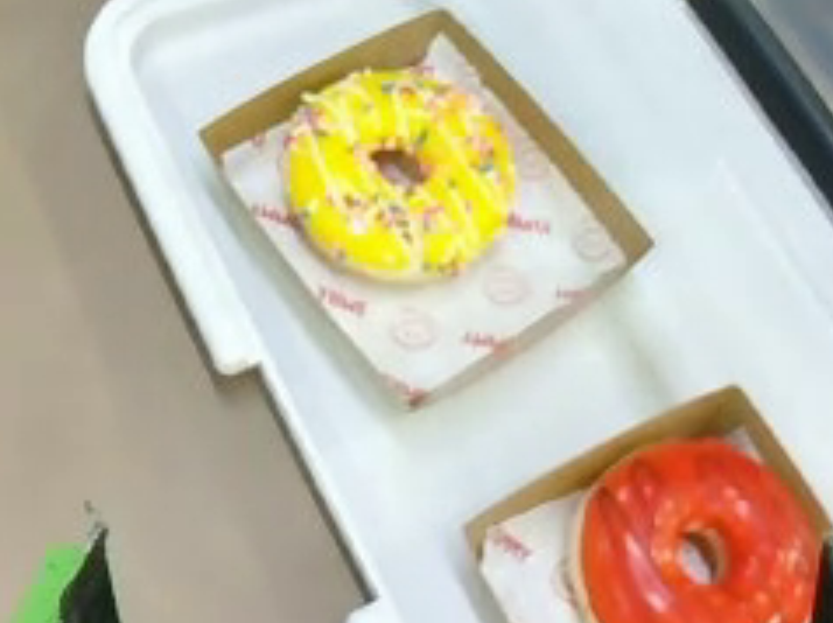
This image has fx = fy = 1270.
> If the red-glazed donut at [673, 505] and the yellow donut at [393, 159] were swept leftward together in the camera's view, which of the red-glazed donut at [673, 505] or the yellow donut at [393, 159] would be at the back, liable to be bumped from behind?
the red-glazed donut
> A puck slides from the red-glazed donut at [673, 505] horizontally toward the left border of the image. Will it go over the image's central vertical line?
yes
